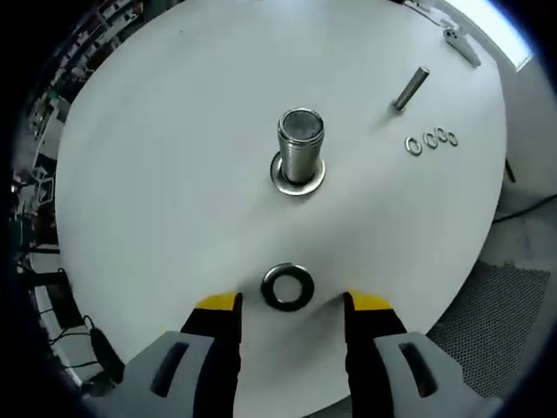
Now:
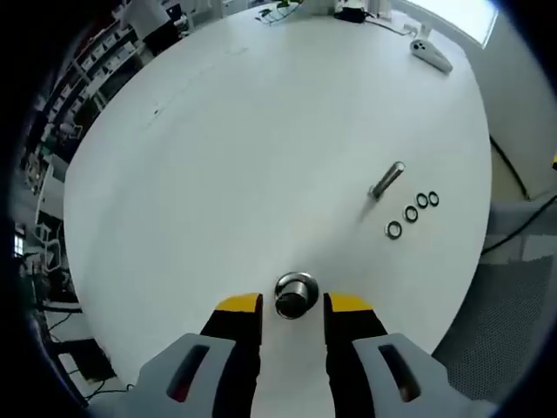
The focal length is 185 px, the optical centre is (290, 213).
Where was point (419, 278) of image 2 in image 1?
[436, 214]
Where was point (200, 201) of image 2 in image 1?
[206, 90]
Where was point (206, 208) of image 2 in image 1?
[211, 95]
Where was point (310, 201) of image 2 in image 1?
[326, 99]
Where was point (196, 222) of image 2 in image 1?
[196, 108]
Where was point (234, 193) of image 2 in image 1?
[245, 84]
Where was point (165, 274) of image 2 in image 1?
[145, 164]
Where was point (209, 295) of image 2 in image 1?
[186, 184]
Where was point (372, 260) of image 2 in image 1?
[389, 173]
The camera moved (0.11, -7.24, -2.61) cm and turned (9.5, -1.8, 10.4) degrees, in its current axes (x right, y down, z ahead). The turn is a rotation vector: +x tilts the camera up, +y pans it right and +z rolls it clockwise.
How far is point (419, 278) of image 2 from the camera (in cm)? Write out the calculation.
In image 1: (436, 214)
Lens distortion: too large to triangulate
Depth ≈ 15.5 cm
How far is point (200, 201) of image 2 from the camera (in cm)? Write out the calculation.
In image 1: (206, 90)
Lens distortion: too large to triangulate
Depth ≈ 19.7 cm
